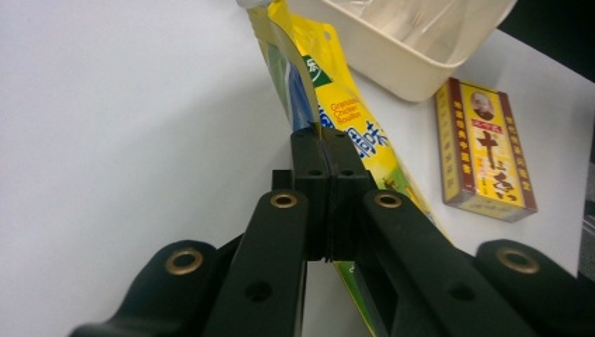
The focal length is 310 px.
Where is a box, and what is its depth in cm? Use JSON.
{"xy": [486, 181], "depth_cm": 21.8}
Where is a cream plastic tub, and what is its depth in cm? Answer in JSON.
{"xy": [407, 52], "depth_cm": 23.1}
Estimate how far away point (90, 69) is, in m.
0.227
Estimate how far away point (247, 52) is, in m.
0.272
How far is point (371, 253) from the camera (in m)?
0.077
